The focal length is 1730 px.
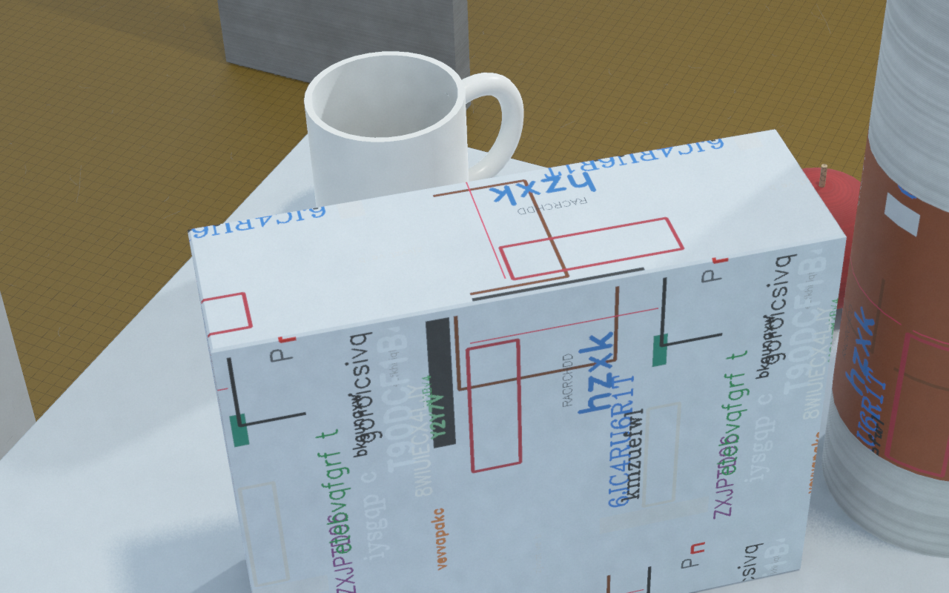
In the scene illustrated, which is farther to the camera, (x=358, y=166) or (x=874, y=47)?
(x=874, y=47)

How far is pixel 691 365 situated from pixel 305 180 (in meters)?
0.32

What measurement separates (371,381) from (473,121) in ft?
5.62

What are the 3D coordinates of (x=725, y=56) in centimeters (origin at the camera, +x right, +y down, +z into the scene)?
(33.5, -32.0, 231.4)

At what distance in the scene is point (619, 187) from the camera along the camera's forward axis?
21.80 inches

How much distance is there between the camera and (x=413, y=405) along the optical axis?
534 millimetres

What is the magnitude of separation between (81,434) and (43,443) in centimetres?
1.5

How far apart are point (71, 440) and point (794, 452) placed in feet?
0.95

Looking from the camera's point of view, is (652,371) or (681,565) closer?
(652,371)

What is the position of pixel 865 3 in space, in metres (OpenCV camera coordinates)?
(0.543, -0.407, 2.405)

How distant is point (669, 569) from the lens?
0.61 meters

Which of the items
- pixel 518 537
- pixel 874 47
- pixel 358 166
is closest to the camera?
pixel 518 537

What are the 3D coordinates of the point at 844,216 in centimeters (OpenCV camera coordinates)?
(15.1, -3.3, 70.5)

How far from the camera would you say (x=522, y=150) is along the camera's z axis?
7.107 ft

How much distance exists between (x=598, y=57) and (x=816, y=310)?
5.914 feet

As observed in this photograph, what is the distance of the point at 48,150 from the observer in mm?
2197

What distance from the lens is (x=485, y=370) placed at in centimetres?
53.2

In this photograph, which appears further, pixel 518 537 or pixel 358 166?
pixel 358 166

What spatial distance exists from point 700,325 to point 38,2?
2099 mm

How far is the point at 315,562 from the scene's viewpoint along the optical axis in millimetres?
568

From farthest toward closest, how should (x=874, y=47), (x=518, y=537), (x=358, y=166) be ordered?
(x=874, y=47), (x=358, y=166), (x=518, y=537)

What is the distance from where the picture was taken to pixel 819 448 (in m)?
0.68

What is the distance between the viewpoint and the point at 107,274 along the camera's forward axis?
2005 millimetres
